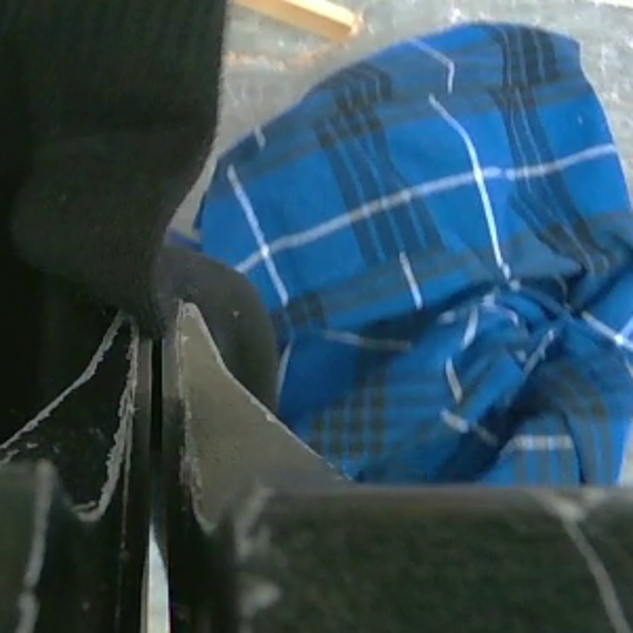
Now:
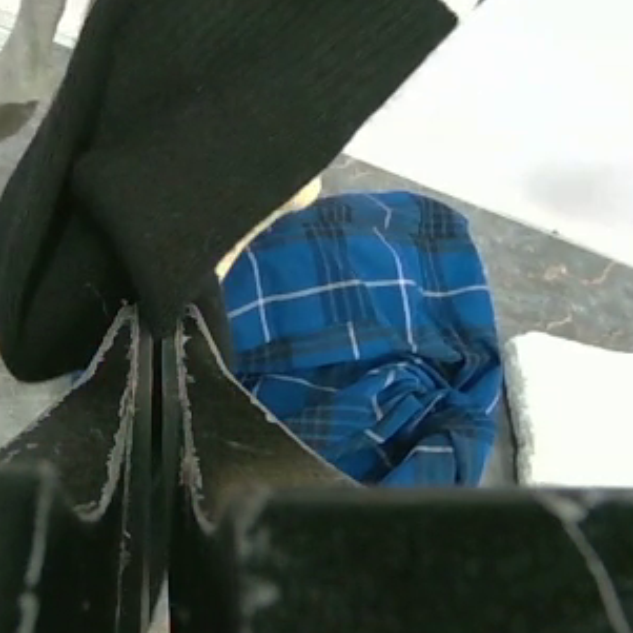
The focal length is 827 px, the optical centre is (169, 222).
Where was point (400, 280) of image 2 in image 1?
[476, 173]
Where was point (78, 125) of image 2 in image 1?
moved
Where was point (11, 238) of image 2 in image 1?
moved
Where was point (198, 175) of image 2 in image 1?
moved
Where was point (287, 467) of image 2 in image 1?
on the gripper
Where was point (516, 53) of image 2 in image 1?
out of view
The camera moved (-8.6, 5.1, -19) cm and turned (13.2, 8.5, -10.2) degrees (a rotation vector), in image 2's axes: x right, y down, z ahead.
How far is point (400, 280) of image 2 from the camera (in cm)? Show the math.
Match in image 1: (476, 173)
Lens distortion: small
With the camera's turn undone = (476, 173) rotated by (-13.2, -8.5, 10.2) degrees = (334, 406)
Parallax in y = 406 − 280 = 126 px
Pixels from centre = 406 − 222 = 184 px
Depth = (focal length × move down − pixels from centre × move ahead) / parallax = (827 × 5.1 − 184 × (-19)) / 126 = (4217.7 − (-3496)) / 126 = 7713.7 / 126 = 61.2 cm
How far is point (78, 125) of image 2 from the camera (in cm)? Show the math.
Match in image 1: it moved, so can't triangulate
Estimated depth ≈ 13.1 cm
